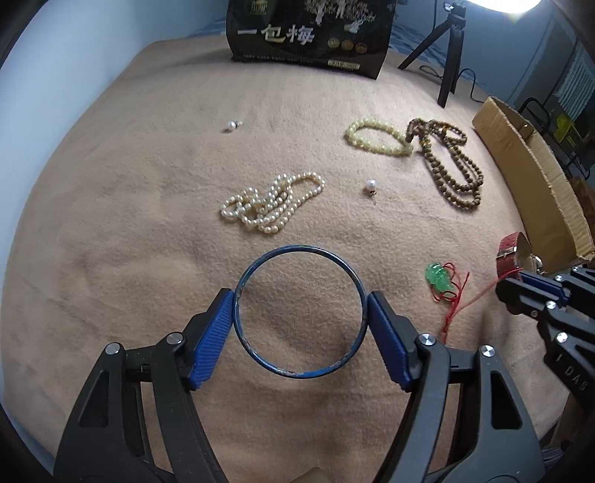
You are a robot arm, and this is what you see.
[INFO] measured depth of the pearl earring located at <371, 186>: 0.163 m
[INFO] measured depth of the blanket located at <148, 186>: 0.154 m
[INFO] measured depth of the surface at <333, 419>: 0.099 m
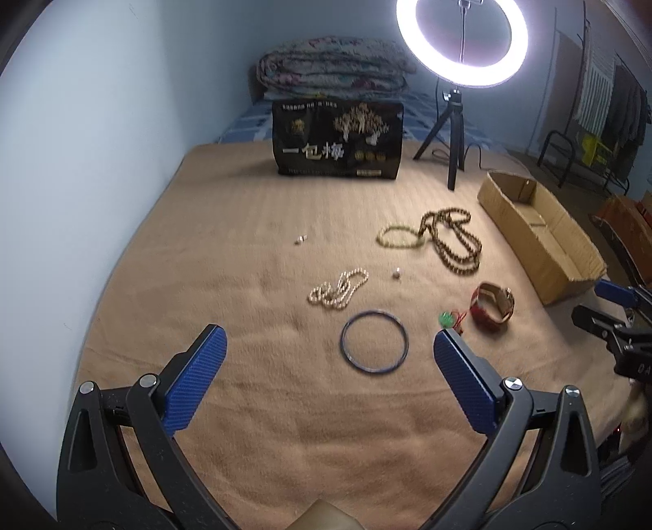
[INFO] measured depth of the black printed bag located at <337, 139>: 0.411 m
[INFO] measured depth of the folded quilt located at <334, 67>: 0.888 m
[INFO] measured depth of the surface at <464, 229>: 0.349 m
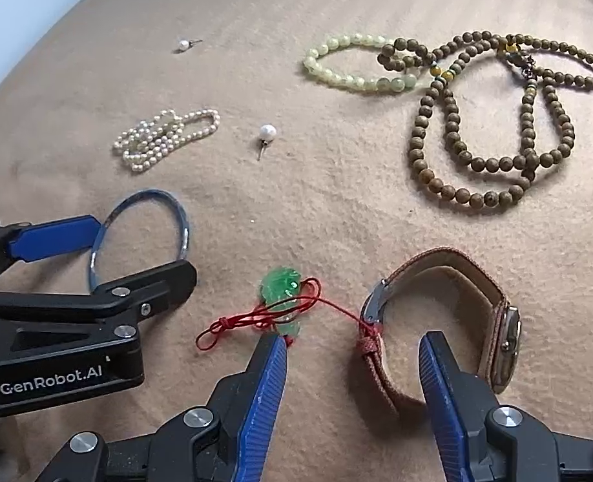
[INFO] measured depth of the green pendant located at <284, 286>: 0.162 m
[INFO] measured depth of the watch located at <510, 335>: 0.116 m
[INFO] measured depth of the surface at <535, 392>: 0.119 m
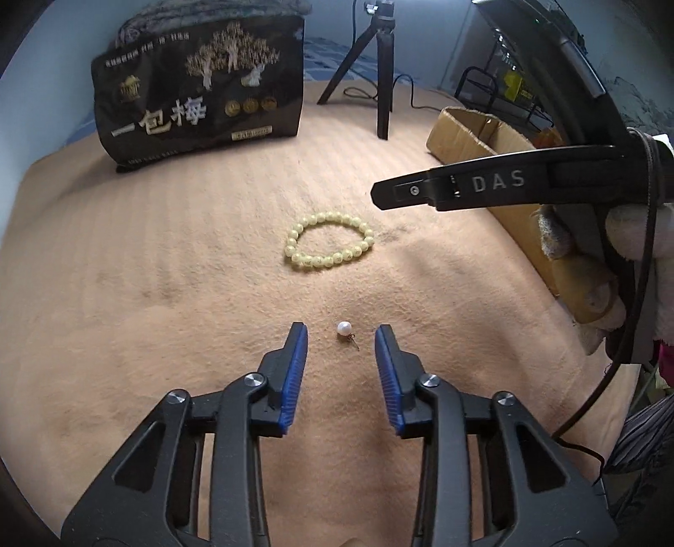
[INFO] measured depth of the surface at <157, 173>: 0.210 m
[INFO] measured depth of the small pearl earring located at <343, 328>: 0.151 m
[INFO] measured depth of the surface at <381, 309>: 0.167 m
